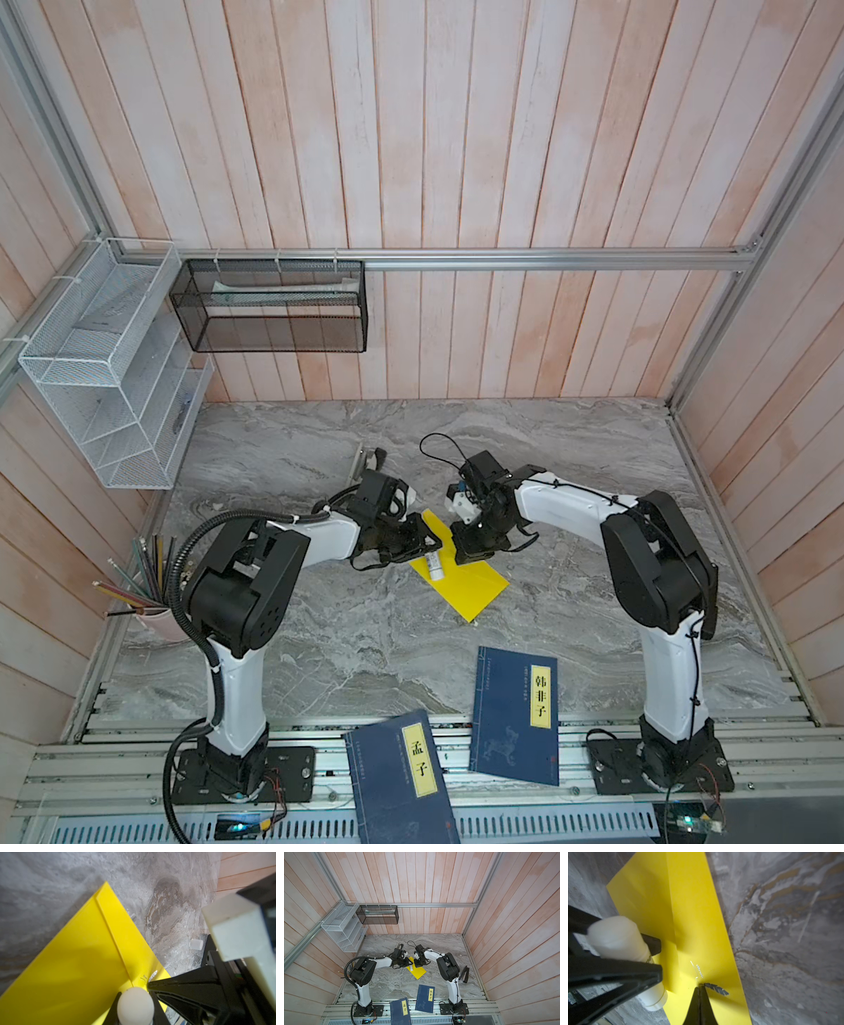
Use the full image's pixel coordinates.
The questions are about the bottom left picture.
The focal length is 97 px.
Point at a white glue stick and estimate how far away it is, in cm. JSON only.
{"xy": [134, 1006], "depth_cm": 5.8}
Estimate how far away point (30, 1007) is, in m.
0.054
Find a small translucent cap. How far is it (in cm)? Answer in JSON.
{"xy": [196, 943], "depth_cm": 25.5}
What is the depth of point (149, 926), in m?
0.124
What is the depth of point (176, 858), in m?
0.149
